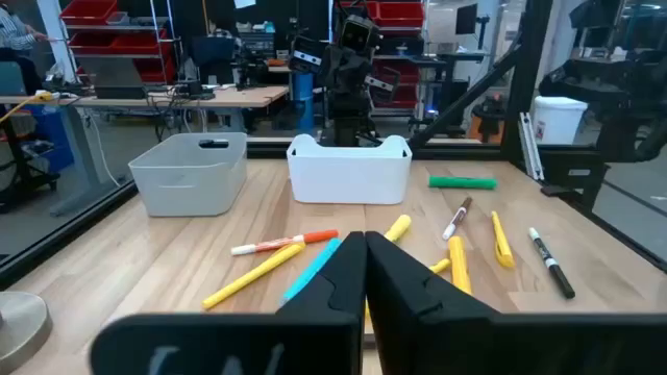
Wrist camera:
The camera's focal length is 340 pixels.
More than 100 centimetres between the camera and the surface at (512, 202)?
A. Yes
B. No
B

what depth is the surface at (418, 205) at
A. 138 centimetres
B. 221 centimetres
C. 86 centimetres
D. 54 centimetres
D

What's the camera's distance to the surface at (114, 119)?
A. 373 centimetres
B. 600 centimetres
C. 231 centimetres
A

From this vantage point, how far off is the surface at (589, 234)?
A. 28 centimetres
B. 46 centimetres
B

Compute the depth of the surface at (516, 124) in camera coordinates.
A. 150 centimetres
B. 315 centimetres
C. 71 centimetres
C

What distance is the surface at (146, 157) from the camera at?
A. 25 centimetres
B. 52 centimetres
B

